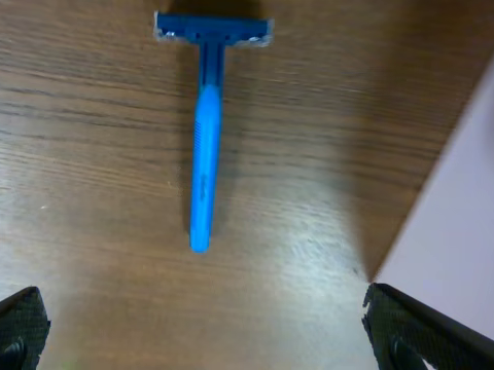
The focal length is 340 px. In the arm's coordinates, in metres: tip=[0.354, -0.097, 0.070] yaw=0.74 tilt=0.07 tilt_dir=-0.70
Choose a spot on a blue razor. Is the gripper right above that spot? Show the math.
Blue razor: pixel (214, 32)
Where the gripper would land: (207, 188)
Gap right in the image ≈ 0.002 m
Gap up in the image ≈ 0.065 m
Image right, in the arm's axes = (cos(yaw), sin(yaw)) = (cos(0.74), sin(0.74)) = (0.738, 0.674)
Image up, in the arm's axes = (-sin(yaw), cos(yaw)) = (-0.674, 0.738)
Move = gap right * image right + gap up * image up = 0.002 * (0.738, 0.674) + 0.065 * (-0.674, 0.738) = (-0.042, 0.049) m
New position = tip + move = (0.354, -0.097) + (-0.042, 0.049) = (0.312, -0.048) m
Distance to move = sqrt((-0.042)^2 + 0.049^2) = 0.065 m
Lined up (within 0.02 m)? 0.065 >= 0.02, so no
